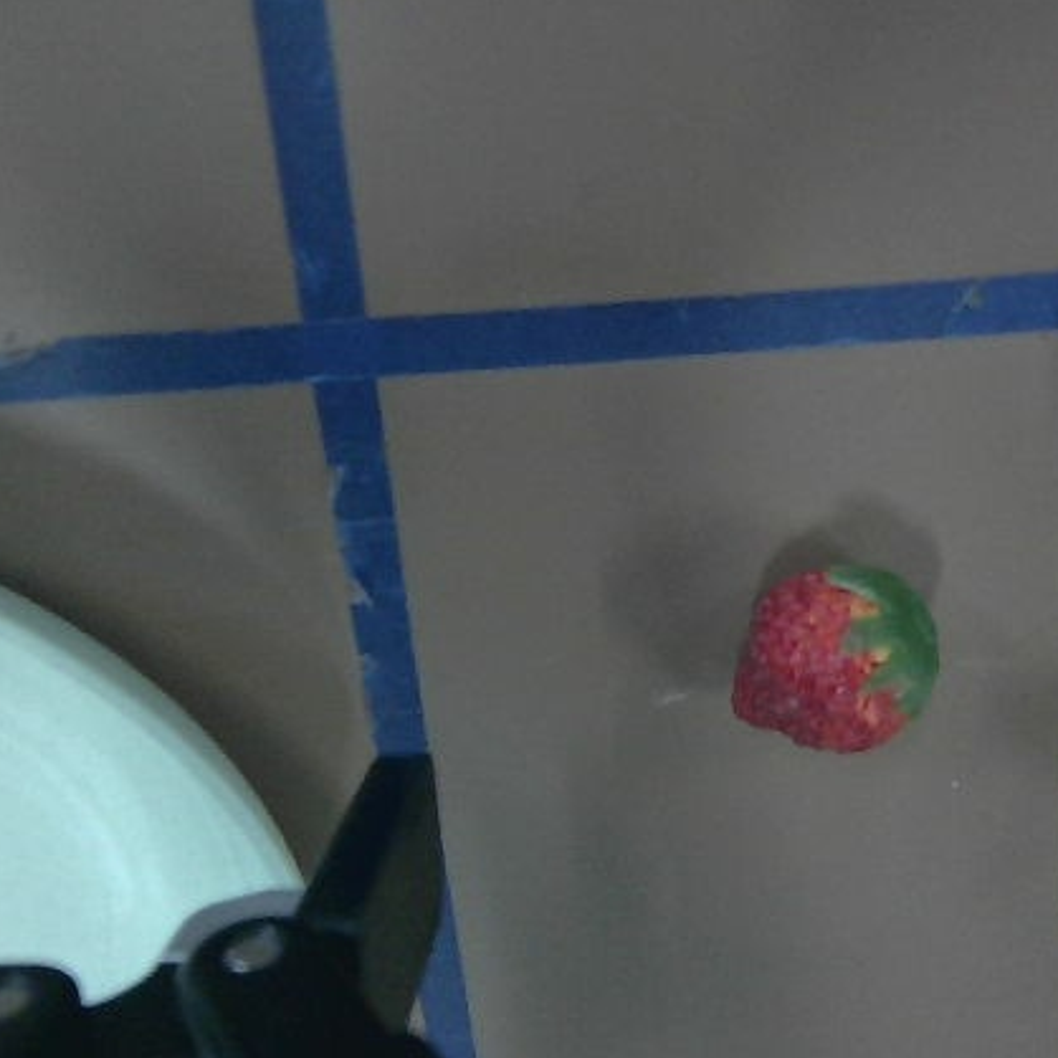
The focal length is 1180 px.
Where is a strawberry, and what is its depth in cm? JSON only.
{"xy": [841, 651], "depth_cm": 18.9}
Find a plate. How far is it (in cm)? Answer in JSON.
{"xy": [36, 813], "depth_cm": 20.6}
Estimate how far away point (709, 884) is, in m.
0.24
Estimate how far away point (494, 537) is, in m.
0.20
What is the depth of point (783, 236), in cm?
18.0
